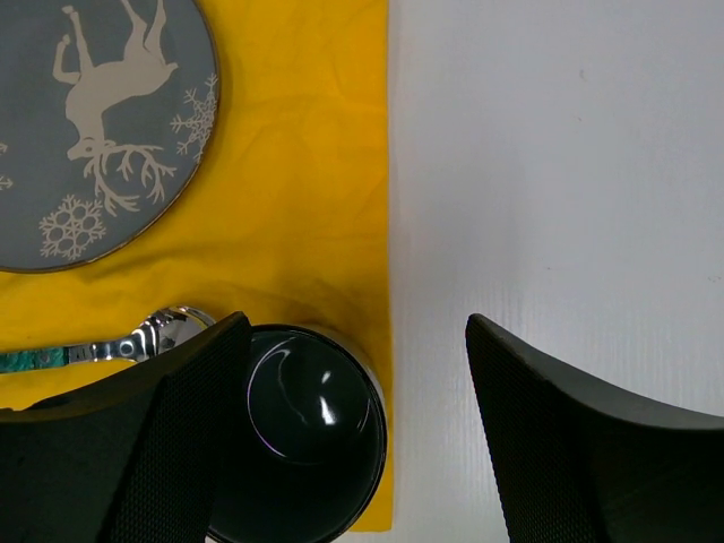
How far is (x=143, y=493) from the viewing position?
0.08m

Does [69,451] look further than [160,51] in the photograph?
No

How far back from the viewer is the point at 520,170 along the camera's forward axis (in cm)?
26.2

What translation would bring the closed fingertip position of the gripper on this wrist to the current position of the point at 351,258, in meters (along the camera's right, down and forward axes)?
(-0.004, -0.025, 0.103)

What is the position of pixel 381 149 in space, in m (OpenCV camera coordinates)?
(0.011, -0.071, 0.261)

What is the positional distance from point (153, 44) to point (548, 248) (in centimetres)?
26.7

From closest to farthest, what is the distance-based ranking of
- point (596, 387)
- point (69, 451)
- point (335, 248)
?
1. point (69, 451)
2. point (596, 387)
3. point (335, 248)

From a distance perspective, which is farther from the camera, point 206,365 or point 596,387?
point 206,365

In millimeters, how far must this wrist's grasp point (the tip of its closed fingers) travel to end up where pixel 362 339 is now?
105

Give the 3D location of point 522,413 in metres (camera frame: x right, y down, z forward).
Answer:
(0.036, 0.032, 0.099)

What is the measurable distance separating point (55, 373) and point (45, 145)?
0.14 meters

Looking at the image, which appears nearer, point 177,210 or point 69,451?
point 69,451

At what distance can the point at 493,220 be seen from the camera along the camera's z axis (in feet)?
0.85

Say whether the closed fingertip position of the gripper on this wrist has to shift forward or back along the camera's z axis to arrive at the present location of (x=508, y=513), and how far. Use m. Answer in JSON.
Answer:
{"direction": "back", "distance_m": 0.040}

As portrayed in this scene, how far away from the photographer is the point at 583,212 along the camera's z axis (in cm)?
25.9

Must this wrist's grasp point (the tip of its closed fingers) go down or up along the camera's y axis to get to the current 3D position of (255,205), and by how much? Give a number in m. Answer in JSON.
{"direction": "up", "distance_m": 0.057}

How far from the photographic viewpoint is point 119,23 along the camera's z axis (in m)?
0.27

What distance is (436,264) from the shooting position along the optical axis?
26.0 cm

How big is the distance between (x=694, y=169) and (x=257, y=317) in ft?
0.89

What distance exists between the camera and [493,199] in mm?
261

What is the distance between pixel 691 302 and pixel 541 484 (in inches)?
8.87

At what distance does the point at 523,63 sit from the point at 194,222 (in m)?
0.22

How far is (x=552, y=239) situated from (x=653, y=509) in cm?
21.8

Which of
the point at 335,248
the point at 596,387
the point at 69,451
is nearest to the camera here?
the point at 69,451

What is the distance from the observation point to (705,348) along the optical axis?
250 mm

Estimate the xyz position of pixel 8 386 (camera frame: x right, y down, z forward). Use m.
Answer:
(-0.210, 0.068, 0.260)

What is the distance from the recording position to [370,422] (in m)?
0.24
